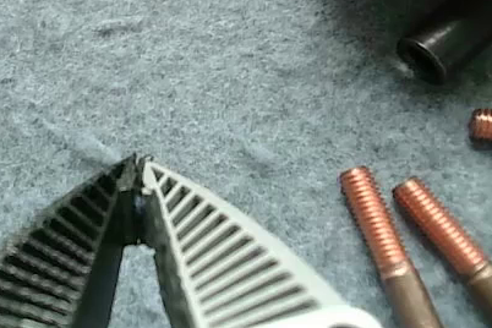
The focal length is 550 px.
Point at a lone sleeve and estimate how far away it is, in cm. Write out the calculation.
Pixel: (464, 25)
Endpoints: (443, 0), (484, 47)
Size in pixels = √((484 − 443)² + (47 − 0)²) = 62 px
Actual size ≈ 1.7 cm
Depth = focal length × actual size / size in pixels = 550 × 1.7 / 62 = 15.1 cm
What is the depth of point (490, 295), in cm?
13.9
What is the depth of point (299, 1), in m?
0.18
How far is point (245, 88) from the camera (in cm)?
17.8
